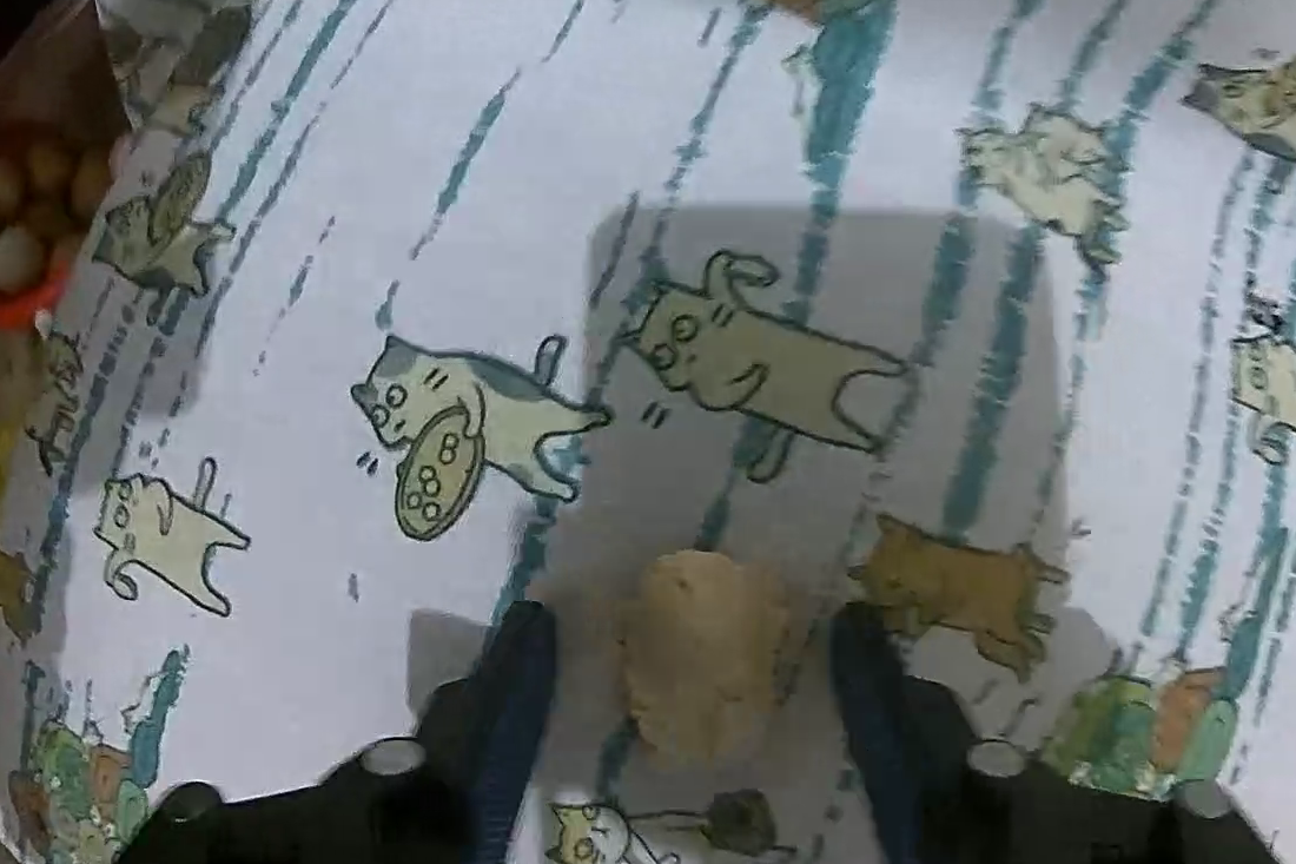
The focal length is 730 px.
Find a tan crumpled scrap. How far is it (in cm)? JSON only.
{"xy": [708, 659], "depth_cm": 11.5}
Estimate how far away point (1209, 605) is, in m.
0.126
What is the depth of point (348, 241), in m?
0.144
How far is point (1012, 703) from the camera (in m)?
0.125
